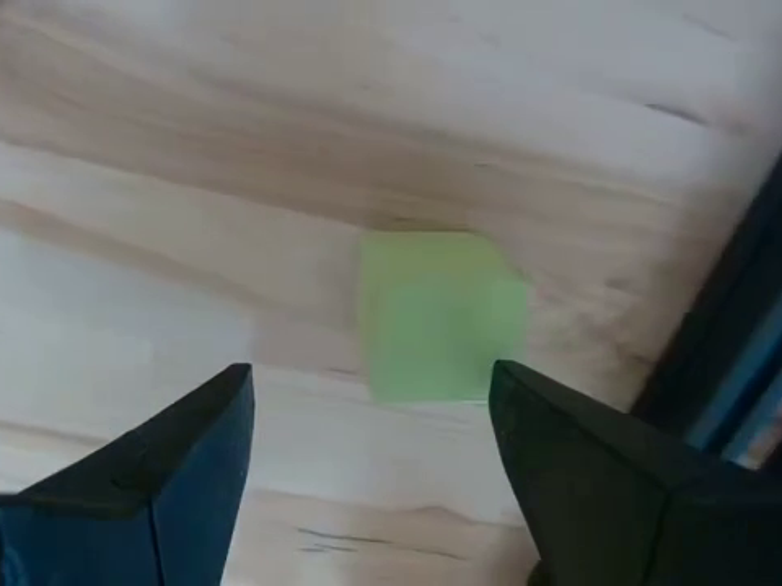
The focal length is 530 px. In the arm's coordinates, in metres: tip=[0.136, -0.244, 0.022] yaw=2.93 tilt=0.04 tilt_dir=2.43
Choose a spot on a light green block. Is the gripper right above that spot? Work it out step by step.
Light green block: pixel (442, 311)
Where the gripper would land: (373, 387)
Error right in the image ≈ 0.013 m
Error up in the image ≈ 0.017 m
Image right, in the arm's axes = (cos(yaw), sin(yaw)) = (cos(2.93), sin(2.93)) = (-0.978, 0.210)
Image up, in the arm's axes = (-sin(yaw), cos(yaw)) = (-0.210, -0.978)
Move = error right × image right + error up × image up = 0.013 × (-0.978, 0.210) + 0.017 × (-0.210, -0.978) = (-0.016, -0.014) m
Target = tip + move = (0.136, -0.244) + (-0.016, -0.014) = (0.120, -0.258) m
Length of the move = √((-0.016)² + (-0.014)²) = 0.021 m
Lined up (within 0.02 m)? 0.021 ≥ 0.02, so no
